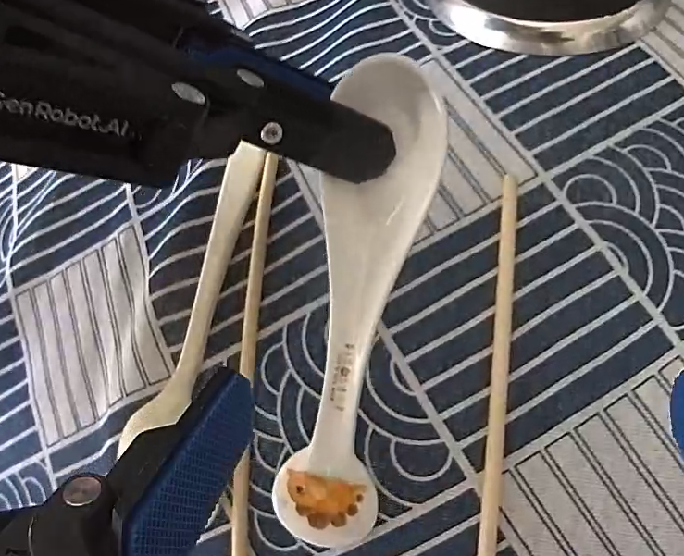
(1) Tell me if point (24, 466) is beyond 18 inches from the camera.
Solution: no
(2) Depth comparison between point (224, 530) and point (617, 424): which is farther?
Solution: point (224, 530)
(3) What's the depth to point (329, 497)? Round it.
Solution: around 6 inches
